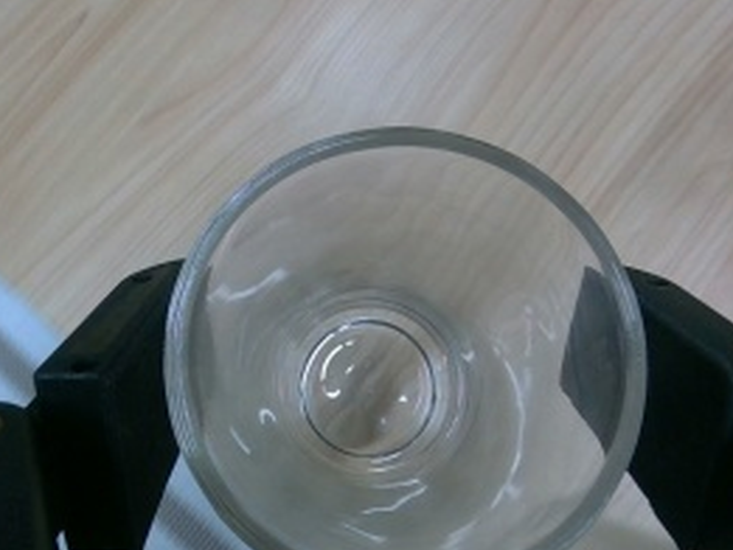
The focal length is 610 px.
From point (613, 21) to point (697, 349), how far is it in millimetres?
221

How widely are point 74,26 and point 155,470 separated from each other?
246 mm

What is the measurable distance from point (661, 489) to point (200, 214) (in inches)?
7.66

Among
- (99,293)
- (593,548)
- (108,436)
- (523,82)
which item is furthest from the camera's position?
(523,82)

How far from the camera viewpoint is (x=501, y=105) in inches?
9.83

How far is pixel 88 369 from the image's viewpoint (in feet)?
0.234

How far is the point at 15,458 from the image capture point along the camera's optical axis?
0.062 m

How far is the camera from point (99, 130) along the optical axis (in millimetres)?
249

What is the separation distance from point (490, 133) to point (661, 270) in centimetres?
8.3

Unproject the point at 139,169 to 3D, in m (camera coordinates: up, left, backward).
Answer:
(0.043, 0.093, -0.244)

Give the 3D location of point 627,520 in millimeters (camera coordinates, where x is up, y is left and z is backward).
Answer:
(-84, -89, -210)

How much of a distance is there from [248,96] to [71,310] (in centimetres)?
11.1

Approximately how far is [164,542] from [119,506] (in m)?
0.156

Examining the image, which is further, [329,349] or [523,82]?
[523,82]

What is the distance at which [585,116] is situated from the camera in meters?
0.248

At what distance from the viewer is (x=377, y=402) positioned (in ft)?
0.576

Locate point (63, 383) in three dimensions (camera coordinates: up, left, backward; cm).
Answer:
(-1.3, 3.5, -6.9)

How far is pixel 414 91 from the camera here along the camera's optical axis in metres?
0.251

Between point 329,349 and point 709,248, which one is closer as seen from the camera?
point 329,349

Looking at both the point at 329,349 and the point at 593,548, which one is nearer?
the point at 329,349

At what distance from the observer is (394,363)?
6.90 inches

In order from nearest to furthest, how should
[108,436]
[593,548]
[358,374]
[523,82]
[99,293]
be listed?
[108,436]
[358,374]
[593,548]
[99,293]
[523,82]

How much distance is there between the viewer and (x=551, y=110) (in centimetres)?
24.9
